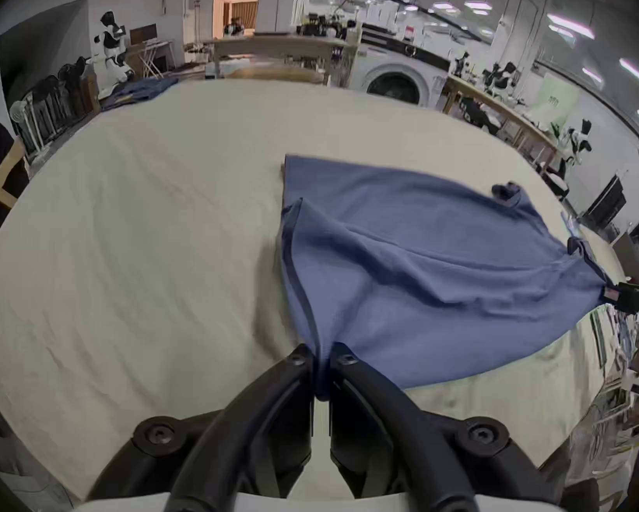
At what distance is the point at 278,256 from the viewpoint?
9.14 inches

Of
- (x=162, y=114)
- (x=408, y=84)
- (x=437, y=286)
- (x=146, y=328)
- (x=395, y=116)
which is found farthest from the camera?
(x=408, y=84)

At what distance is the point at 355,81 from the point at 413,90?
376mm

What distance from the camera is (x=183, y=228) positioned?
231 mm

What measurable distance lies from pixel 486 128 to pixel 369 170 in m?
4.42

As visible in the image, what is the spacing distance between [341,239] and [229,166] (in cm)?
22.8

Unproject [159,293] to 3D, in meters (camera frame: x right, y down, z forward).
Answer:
(-0.161, 0.039, 0.184)

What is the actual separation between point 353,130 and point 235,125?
0.26 m

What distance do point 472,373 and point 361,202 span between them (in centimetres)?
24.7

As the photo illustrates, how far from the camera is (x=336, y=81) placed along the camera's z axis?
45.26 inches

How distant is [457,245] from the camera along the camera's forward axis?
27.9 centimetres

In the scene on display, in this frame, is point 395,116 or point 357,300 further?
point 395,116

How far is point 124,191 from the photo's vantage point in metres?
0.25

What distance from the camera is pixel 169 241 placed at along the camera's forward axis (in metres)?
0.22

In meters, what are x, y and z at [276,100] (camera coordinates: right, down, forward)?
(-0.119, -0.430, 0.510)

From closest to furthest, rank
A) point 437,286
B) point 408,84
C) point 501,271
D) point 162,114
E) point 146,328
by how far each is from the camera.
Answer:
1. point 146,328
2. point 437,286
3. point 501,271
4. point 162,114
5. point 408,84

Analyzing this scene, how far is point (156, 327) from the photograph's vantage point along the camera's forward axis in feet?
0.54

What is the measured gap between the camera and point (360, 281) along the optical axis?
7.75 inches

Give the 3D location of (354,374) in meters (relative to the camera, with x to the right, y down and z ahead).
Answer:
(0.014, 0.048, 0.082)

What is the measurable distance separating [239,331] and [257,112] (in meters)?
0.49

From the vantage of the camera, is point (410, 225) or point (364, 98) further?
point (364, 98)

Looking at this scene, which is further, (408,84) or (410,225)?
(408,84)

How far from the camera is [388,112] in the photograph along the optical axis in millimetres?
594
